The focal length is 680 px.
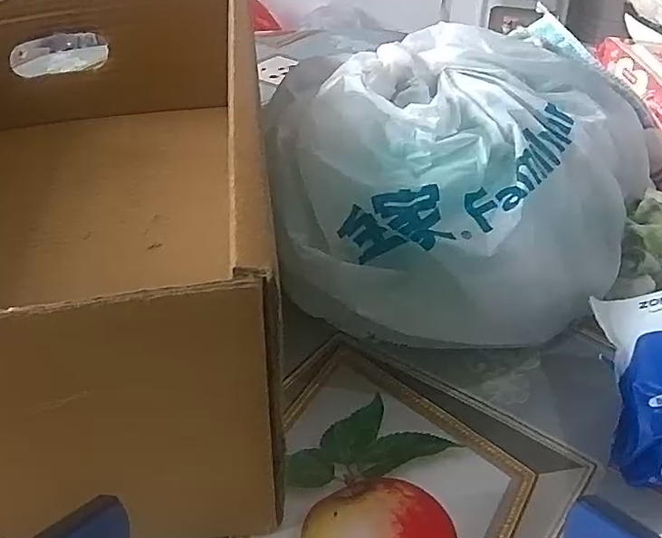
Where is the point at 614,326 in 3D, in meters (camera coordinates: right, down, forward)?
(0.127, 0.024, 0.284)

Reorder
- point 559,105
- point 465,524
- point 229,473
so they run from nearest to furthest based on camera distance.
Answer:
point 229,473 → point 465,524 → point 559,105

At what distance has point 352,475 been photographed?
26.1 cm

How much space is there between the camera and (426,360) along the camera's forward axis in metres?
0.315

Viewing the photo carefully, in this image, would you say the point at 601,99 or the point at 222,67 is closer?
the point at 601,99

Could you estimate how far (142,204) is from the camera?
1.343ft

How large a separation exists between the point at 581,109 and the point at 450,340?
0.493ft

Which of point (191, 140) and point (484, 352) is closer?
point (484, 352)

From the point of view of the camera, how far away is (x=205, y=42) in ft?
1.575

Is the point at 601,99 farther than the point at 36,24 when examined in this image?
No

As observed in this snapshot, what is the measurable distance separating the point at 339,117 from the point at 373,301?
8.5 centimetres

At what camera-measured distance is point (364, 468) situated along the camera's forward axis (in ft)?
0.863

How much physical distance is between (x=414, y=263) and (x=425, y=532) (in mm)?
109

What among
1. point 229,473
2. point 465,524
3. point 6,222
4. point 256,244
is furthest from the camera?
point 6,222

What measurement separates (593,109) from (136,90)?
33.4 cm

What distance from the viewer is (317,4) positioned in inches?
75.99

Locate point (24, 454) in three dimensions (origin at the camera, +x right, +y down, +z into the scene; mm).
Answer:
(-96, 55, 190)

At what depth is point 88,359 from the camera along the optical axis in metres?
0.170

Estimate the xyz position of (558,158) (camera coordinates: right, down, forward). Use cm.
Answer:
(10.3, -5.2, 29.7)

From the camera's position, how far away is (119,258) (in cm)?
36.6

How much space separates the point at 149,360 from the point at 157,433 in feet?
0.100

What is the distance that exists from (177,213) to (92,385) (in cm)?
23.6

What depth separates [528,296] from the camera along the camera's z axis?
27.9 centimetres
